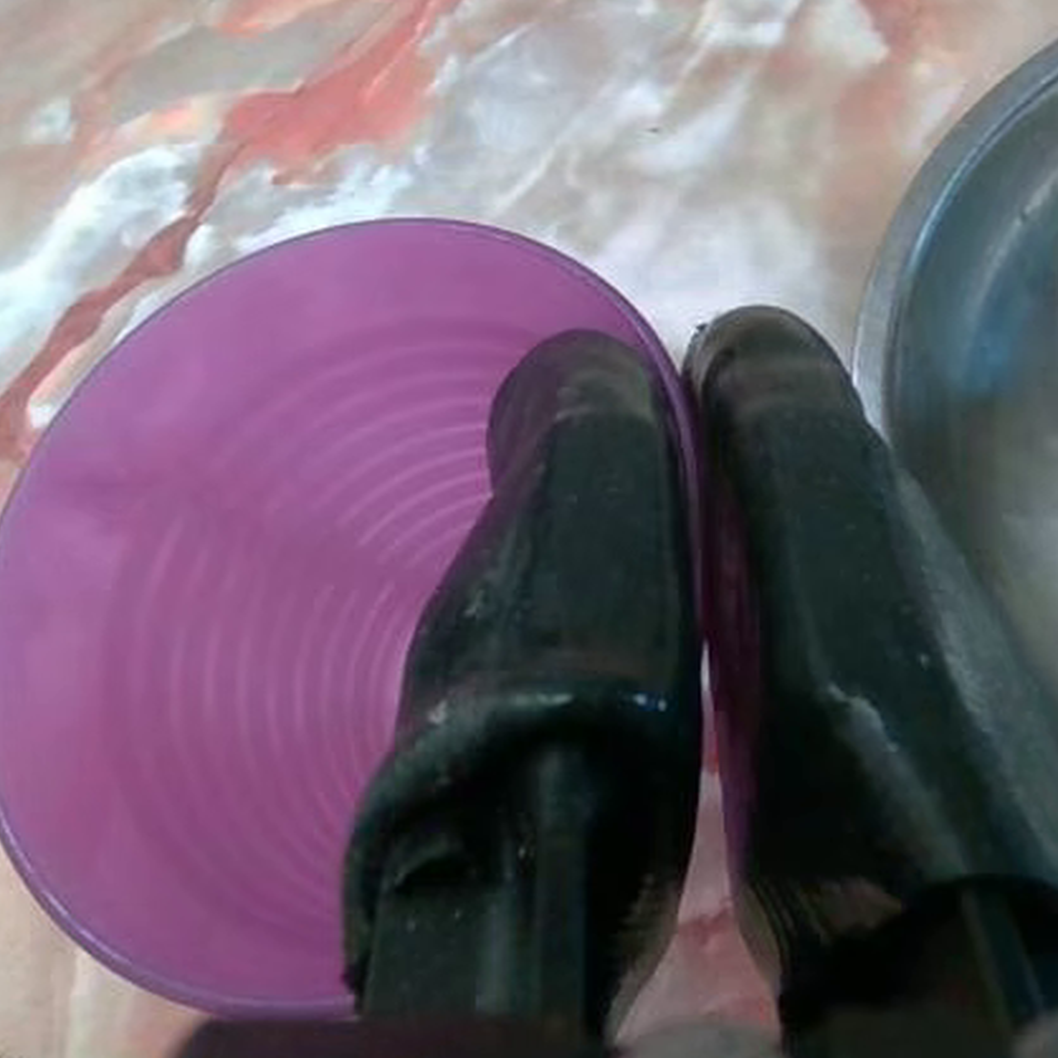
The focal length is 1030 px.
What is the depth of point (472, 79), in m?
0.279
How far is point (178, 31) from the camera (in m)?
0.324
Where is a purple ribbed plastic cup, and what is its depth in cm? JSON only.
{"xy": [234, 598], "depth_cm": 12.6}
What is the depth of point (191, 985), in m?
0.089
